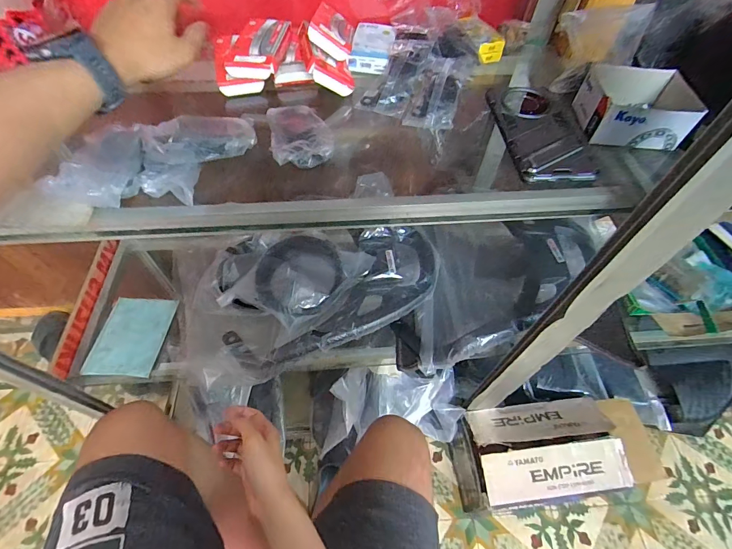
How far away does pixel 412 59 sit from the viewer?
45.6 cm

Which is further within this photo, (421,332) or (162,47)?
(421,332)

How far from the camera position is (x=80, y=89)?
0.30 metres

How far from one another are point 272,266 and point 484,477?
1.992 feet

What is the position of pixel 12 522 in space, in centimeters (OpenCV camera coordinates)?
(-84.0, 58.8, 86.2)

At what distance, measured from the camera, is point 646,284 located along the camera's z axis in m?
0.74

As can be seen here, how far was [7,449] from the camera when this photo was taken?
3.117 ft

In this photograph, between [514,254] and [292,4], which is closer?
[292,4]

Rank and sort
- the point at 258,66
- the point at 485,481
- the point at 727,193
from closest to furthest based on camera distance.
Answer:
the point at 727,193
the point at 258,66
the point at 485,481

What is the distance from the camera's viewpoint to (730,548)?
0.83 m

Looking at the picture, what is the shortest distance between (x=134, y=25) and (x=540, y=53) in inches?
20.61

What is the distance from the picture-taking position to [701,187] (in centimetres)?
29.0

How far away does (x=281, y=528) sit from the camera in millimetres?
397

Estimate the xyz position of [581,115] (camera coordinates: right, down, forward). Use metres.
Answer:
(0.248, -0.183, 0.418)

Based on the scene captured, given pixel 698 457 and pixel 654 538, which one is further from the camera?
pixel 698 457

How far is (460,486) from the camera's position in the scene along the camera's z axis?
2.941 feet

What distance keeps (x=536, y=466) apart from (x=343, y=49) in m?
0.84

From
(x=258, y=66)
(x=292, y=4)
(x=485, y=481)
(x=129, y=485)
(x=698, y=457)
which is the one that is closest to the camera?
(x=258, y=66)

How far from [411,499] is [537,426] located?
45.7 centimetres

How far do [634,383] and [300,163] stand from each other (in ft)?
3.46

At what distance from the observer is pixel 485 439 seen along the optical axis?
2.545ft

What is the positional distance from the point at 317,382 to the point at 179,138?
734 mm

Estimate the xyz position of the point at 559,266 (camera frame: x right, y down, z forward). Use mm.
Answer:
(343, -14, 642)
